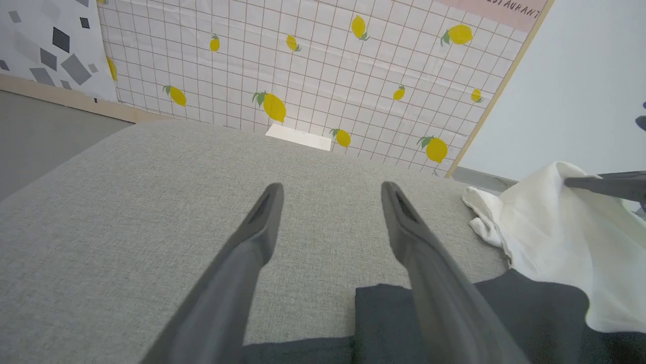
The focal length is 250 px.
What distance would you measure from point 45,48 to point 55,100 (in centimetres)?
21.3

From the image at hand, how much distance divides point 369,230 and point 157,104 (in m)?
0.973

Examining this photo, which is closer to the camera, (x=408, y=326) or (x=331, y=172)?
(x=408, y=326)

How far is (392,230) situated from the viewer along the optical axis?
101mm

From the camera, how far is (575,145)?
1.021 m

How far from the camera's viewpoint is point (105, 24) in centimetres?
75.6

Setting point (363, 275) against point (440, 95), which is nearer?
point (363, 275)

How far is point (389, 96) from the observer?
811 mm

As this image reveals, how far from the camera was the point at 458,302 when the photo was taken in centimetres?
6.6

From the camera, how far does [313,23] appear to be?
0.716 meters

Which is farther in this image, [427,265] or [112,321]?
[112,321]

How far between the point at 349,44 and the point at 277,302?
0.747 meters

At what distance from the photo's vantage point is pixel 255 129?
0.922 m

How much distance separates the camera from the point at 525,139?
3.378 feet

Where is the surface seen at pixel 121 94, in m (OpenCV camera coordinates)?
(-0.733, -0.291, 0.894)

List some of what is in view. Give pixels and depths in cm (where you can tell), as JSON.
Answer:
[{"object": "white box", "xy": [299, 137]}, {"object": "lemon-print grid panel", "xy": [303, 61], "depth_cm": 77.6}]

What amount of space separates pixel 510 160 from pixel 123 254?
1355mm

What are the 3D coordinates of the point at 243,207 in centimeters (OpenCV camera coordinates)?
(-7.7, 3.3, 24.6)
